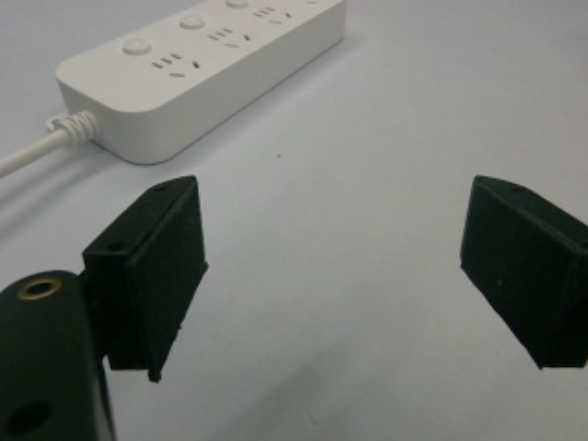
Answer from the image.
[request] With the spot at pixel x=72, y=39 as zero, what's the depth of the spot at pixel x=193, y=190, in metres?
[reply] roughly -0.19 m
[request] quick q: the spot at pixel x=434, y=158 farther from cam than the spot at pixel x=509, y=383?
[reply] yes
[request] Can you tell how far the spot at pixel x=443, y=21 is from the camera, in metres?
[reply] roughly 0.35 m
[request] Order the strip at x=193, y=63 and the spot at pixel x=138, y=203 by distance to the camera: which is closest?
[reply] the spot at pixel x=138, y=203
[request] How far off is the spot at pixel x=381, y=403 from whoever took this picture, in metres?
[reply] roughly 0.13 m
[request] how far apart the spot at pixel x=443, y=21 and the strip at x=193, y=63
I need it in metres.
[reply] roughly 0.25 m
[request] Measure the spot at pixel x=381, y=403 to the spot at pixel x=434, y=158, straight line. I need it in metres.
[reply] roughly 0.14 m
